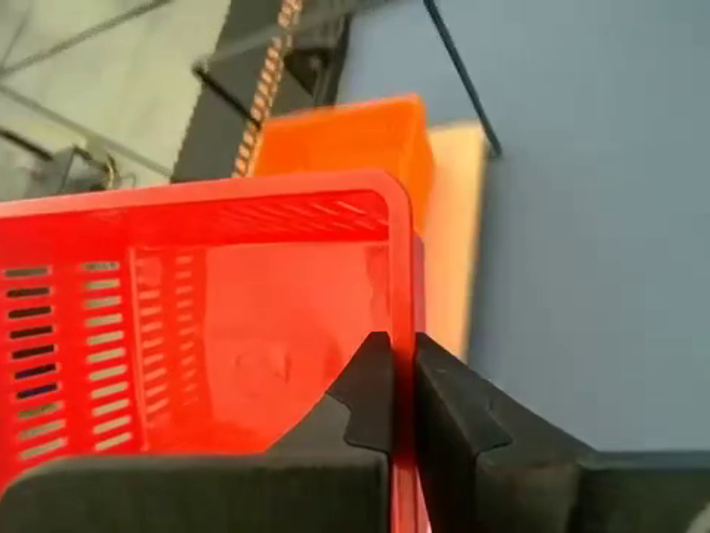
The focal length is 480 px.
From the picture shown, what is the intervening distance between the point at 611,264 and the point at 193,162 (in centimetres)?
208.8

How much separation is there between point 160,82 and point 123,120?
1.010ft

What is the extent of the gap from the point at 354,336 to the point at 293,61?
18.94 inches

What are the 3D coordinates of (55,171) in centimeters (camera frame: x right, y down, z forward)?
(-165.3, -52.6, 266.0)

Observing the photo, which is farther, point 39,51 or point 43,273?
point 39,51

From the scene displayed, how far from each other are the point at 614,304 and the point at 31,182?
3292 mm

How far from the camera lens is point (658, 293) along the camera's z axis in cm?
30.4

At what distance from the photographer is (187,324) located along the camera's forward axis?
0.604 ft

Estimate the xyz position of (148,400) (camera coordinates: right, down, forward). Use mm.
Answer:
(-79, 51, 183)

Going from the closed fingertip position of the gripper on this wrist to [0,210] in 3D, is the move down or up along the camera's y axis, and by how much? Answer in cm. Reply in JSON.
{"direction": "up", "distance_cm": 3.5}

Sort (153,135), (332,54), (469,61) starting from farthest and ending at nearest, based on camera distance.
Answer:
1. (153,135)
2. (332,54)
3. (469,61)

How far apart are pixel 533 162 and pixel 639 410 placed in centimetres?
19.9

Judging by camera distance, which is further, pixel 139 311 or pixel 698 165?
pixel 698 165

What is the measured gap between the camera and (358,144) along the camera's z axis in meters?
0.377

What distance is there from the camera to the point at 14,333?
155 millimetres

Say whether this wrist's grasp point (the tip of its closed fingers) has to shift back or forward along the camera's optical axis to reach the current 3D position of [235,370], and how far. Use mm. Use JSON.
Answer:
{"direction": "forward", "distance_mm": 71}

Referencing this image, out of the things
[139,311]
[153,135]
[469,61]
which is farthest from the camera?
[153,135]

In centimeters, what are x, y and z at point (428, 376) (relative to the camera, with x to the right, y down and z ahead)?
(1.2, 1.8, 7.9)

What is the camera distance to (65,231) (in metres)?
0.146

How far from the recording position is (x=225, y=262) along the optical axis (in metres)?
0.179

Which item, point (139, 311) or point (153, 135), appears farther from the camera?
point (153, 135)

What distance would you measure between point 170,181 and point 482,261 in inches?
81.97

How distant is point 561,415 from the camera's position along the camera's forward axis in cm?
31.1

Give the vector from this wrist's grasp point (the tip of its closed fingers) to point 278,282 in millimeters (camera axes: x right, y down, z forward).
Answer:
(-40, -15, 63)

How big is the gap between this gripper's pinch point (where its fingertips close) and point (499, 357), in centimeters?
25.8

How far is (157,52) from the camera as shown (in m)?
2.688

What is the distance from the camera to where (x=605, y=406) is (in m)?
0.299
